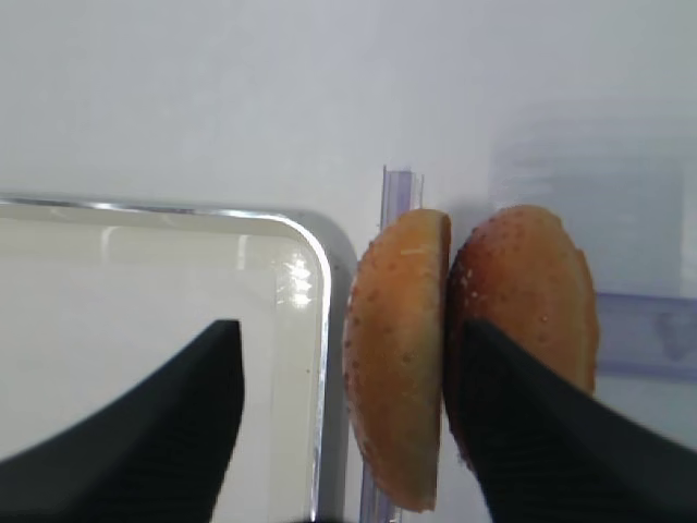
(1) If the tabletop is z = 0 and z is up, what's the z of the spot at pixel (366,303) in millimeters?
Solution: It's 98 millimetres up.
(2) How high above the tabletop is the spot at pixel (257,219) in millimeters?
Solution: Its height is 21 millimetres.
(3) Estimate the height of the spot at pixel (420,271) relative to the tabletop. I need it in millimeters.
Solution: Its height is 98 millimetres.
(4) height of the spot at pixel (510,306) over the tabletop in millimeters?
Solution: It's 88 millimetres up.
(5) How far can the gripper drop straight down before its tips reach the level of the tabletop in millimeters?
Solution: I'd estimate 120 millimetres.
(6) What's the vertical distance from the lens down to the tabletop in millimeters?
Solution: It's 240 millimetres up.
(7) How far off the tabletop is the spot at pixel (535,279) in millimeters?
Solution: Its height is 87 millimetres.
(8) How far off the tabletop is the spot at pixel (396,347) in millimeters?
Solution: Its height is 108 millimetres.
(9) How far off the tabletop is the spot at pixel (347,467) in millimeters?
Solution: It's 0 millimetres up.
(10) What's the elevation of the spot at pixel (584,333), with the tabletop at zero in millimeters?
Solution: It's 91 millimetres up.
